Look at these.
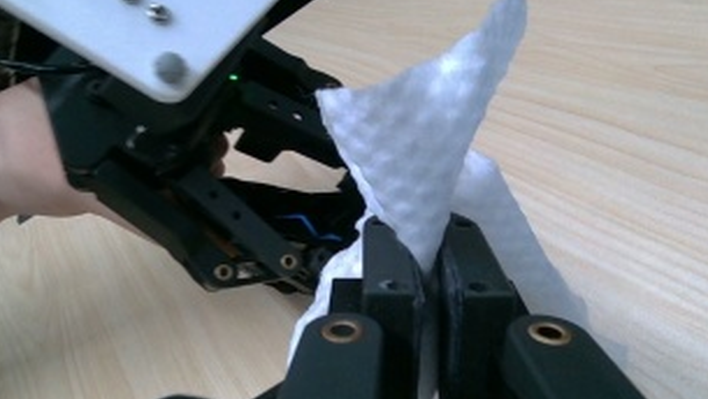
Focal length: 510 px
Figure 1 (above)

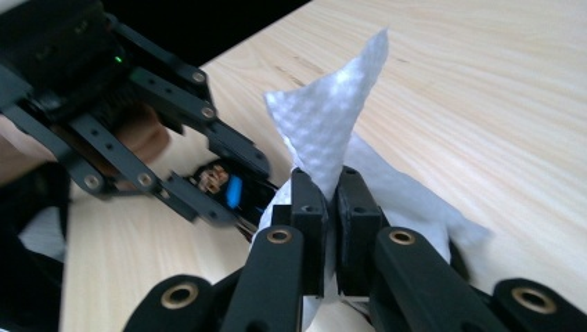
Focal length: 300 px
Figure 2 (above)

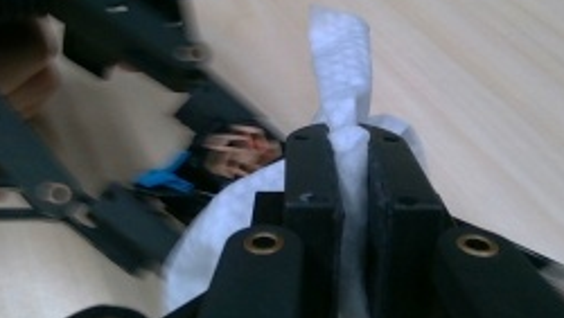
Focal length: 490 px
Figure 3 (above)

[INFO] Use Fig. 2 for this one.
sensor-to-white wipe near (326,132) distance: 0.088 metres.
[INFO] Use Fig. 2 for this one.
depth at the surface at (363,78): 0.085 metres.
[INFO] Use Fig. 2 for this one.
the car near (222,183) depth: 0.153 metres.
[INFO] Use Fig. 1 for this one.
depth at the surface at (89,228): 0.391 metres.
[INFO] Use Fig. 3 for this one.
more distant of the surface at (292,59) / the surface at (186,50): The surface at (292,59).
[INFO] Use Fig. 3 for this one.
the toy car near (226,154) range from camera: 0.132 metres.
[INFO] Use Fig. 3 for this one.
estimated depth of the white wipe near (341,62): 0.107 metres.
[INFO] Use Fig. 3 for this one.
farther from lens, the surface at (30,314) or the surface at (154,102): The surface at (154,102).
